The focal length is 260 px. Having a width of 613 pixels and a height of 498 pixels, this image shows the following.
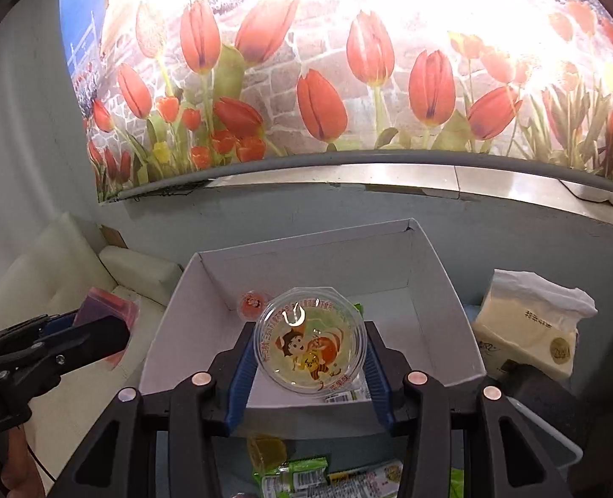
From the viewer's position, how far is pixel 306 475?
0.593 feet

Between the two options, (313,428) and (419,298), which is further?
(419,298)

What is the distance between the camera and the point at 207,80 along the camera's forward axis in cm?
31.8

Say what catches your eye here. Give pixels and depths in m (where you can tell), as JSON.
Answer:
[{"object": "box", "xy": [430, 274], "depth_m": 0.256}, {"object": "green packet", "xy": [357, 309]}, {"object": "table", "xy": [354, 452], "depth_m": 0.202}, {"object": "yellow jelly", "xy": [312, 344], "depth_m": 0.098}]

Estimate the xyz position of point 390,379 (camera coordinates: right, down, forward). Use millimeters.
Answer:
(28, 43, 75)

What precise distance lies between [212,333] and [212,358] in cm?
3.5

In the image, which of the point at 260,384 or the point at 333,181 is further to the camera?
the point at 333,181

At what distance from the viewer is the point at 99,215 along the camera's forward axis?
920 mm

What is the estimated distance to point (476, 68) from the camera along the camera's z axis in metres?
0.200

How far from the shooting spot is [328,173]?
0.426 m

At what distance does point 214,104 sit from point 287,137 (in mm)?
134

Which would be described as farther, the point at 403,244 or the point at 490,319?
the point at 403,244

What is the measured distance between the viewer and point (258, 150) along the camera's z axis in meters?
0.377

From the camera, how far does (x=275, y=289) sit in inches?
14.33

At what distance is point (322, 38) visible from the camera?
241mm

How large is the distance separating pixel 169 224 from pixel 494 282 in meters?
0.747

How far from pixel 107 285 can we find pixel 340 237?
1.239 m

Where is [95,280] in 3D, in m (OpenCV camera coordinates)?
(-1.004, 0.136, 0.933)
